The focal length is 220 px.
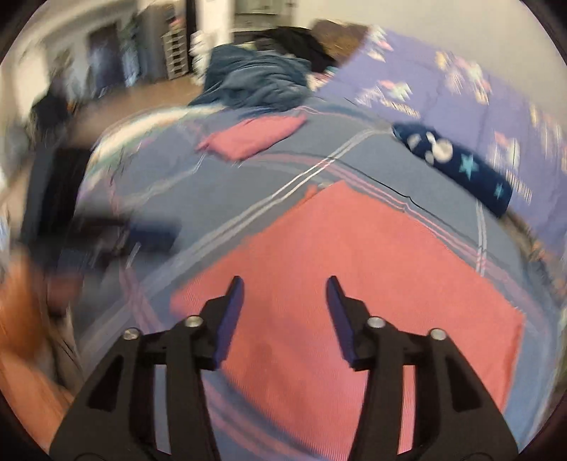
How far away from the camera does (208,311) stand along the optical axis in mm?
83

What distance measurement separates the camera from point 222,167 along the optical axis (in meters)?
0.448

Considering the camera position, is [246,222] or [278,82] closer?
[246,222]

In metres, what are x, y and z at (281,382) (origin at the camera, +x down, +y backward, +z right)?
(0.126, -0.140, -0.002)

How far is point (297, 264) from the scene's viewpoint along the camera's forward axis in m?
0.216

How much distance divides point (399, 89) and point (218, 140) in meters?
0.817

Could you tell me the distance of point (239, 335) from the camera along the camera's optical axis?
16.6cm

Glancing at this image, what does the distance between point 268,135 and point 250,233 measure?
0.371 meters

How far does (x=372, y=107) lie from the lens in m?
0.699

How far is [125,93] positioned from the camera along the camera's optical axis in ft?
9.354

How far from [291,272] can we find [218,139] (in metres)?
0.486

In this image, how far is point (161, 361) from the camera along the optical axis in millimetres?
59

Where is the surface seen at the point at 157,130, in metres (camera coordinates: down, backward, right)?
(-0.316, -0.597, -0.426)

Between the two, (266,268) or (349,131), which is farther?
(349,131)

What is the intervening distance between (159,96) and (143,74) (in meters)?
1.378

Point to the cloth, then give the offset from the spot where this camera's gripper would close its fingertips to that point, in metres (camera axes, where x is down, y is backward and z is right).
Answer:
(354, 283), offset (0.022, -0.073, 0.069)

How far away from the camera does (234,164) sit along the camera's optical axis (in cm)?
45.3

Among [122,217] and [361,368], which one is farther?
[122,217]
